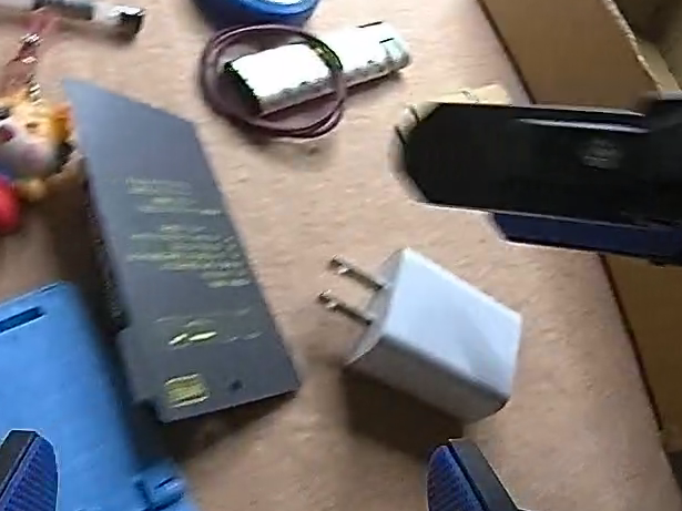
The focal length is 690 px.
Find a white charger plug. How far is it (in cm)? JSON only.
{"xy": [434, 335], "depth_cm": 18.6}
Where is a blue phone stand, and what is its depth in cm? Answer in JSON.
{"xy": [80, 437], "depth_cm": 15.9}
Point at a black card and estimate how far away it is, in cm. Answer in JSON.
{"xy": [179, 252], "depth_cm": 18.4}
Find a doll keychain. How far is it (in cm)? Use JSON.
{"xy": [2, 164], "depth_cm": 17.3}
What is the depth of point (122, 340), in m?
0.169
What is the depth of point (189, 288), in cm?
17.9
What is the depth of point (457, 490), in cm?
10.1
